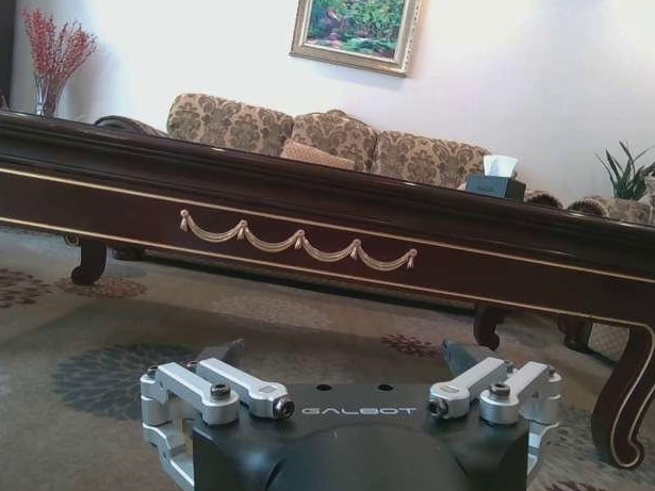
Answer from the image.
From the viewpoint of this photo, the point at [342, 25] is 2.8 m away.
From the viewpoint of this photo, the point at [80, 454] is 0.6 m away.
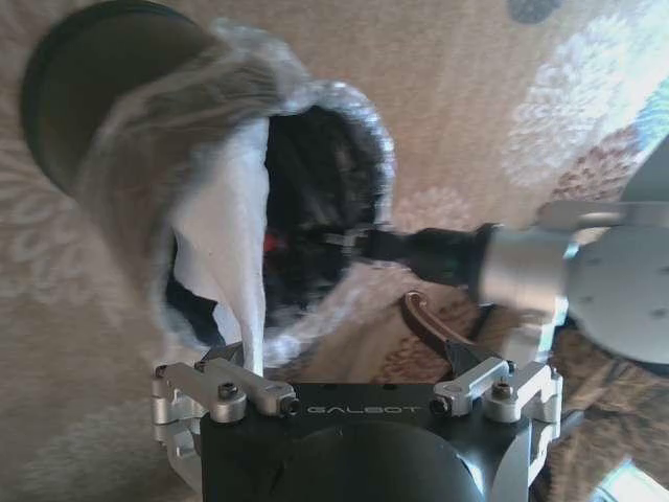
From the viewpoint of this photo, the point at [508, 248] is 0.3 m away.
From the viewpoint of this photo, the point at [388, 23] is 0.6 m away.
